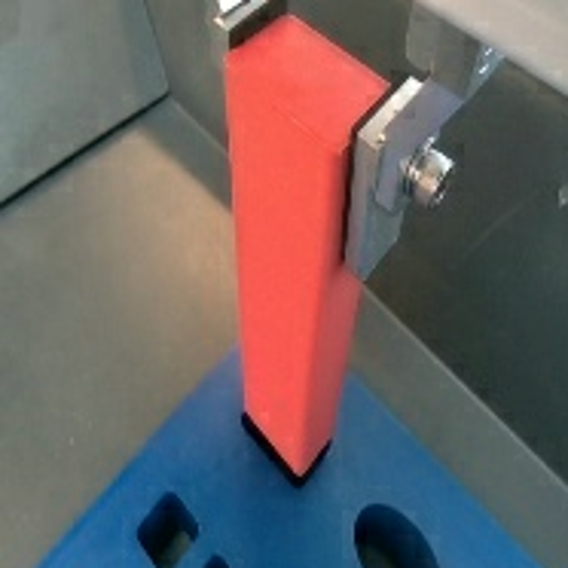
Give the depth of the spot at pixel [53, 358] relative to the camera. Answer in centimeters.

31.5 cm

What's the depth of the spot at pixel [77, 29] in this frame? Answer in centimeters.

40.5 cm

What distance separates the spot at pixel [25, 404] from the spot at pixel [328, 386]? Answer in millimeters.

214 mm

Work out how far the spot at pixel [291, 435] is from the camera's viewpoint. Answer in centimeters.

19.8 cm

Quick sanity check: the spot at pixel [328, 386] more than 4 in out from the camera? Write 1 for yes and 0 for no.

1

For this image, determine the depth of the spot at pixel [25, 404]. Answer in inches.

11.8 in

